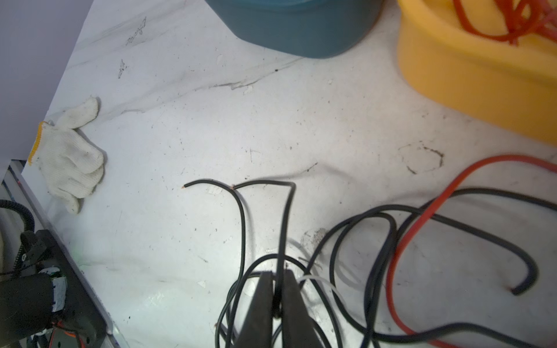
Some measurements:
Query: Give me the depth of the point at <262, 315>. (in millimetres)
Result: Roughly 67 mm.
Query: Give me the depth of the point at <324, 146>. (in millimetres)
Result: Roughly 152 mm.
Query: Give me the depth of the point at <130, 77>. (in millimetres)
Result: Roughly 268 mm.
